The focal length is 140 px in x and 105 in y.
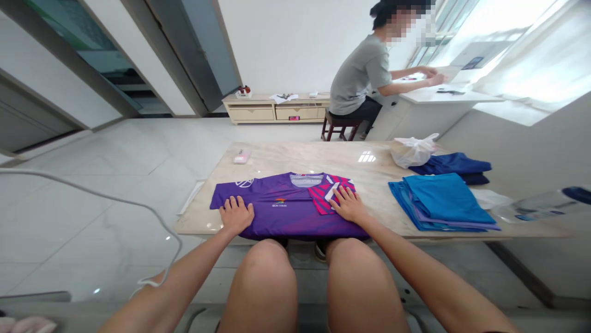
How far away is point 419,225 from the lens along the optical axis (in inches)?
19.07

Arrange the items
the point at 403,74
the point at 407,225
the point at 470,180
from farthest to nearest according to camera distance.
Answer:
the point at 403,74, the point at 470,180, the point at 407,225

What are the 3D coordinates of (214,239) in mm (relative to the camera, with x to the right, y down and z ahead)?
(-184, 226, 338)

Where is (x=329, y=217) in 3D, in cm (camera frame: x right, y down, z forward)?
(13.2, 24.3, 52.0)

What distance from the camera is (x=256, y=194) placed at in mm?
611

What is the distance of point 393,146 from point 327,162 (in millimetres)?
334

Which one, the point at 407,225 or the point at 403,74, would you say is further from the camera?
the point at 403,74

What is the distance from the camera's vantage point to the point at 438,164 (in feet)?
2.181

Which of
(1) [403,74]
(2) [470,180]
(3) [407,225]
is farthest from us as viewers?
(1) [403,74]

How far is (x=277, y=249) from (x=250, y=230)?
0.721 ft

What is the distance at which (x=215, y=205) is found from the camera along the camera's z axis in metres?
0.570

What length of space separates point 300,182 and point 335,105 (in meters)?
0.985

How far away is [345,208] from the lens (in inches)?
20.13

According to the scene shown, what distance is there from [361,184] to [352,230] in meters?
0.259

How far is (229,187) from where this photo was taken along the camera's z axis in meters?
0.652

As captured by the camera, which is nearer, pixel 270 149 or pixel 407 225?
pixel 407 225

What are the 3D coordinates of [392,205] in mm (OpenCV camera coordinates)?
(386, 195, 558)

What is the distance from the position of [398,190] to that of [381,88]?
33.66 inches

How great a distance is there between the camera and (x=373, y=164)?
761 millimetres

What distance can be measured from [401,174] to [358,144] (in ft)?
1.178

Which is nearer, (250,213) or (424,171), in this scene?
(250,213)

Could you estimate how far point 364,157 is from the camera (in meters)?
0.799

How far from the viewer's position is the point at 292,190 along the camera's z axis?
0.621m
